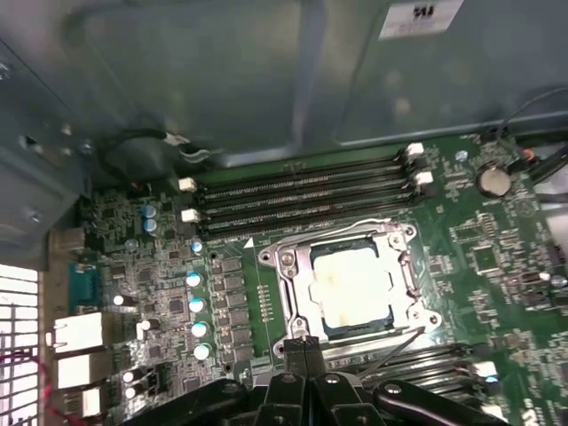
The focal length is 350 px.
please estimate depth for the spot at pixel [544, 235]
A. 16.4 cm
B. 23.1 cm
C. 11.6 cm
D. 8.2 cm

B

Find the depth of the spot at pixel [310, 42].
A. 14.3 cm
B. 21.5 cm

A

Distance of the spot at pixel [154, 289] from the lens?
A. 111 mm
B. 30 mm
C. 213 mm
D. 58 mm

C

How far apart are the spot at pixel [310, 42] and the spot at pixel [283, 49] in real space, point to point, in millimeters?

11 mm.

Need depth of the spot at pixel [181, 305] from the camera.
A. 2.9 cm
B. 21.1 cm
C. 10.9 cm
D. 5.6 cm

B

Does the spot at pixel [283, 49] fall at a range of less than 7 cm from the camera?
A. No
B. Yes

A

